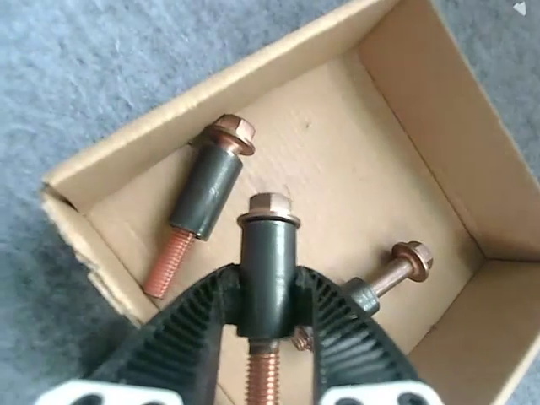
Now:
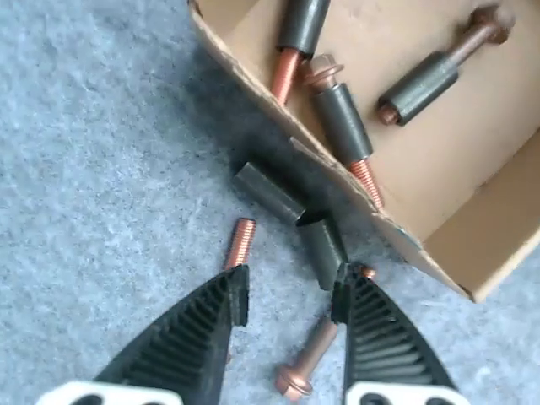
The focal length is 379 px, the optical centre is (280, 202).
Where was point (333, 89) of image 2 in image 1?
hidden
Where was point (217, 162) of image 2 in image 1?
[62, 355]
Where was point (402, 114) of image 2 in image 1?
hidden
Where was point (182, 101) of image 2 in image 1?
[29, 273]
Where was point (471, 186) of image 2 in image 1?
hidden
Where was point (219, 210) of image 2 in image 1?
out of view
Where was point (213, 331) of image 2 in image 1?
on the gripper
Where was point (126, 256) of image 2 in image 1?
out of view
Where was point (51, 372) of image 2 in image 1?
out of view
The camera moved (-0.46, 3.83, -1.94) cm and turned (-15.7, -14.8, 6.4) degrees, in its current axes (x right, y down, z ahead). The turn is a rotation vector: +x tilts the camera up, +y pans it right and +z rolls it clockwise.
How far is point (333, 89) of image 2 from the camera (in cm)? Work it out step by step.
Match in image 1: hidden, so can't triangulate
Depth ≈ 16.1 cm
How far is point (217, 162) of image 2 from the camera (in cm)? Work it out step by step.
Match in image 1: (62, 355)
Lens distortion: small
With the camera's turn undone = (62, 355) rotated by (15.7, 14.8, -6.4) degrees = (198, 249)
Disparity in y = 249 - 162 = 87 px
Pixels from centre = 249 - 202 = 47 px
Depth = (focal length * move down - pixels from centre * move ahead) / disparity = (379 * 3.83 - 47 * (-1.94)) / 87 = (1451.57 - (-91.18)) / 87 = 1542.75 / 87 = 17.7 cm
